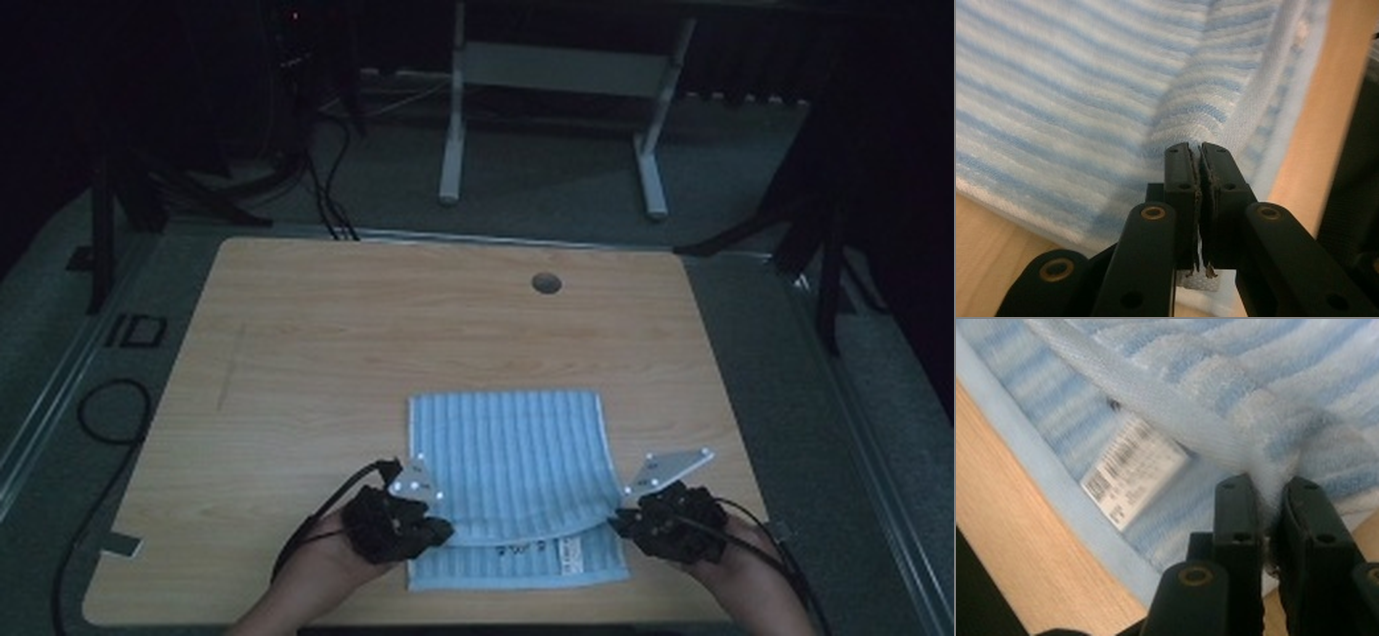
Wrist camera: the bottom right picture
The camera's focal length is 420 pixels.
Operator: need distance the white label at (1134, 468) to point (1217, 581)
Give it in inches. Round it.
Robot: Estimated: 4 inches.
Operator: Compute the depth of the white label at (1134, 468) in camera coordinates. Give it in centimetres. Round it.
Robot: 17 centimetres.
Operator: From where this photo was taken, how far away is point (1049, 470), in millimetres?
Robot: I'd say 181 millimetres.
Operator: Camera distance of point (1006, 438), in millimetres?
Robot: Maybe 187 millimetres.
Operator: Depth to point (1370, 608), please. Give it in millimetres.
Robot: About 61 millimetres from the camera.
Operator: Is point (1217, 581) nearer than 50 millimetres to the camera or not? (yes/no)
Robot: No.
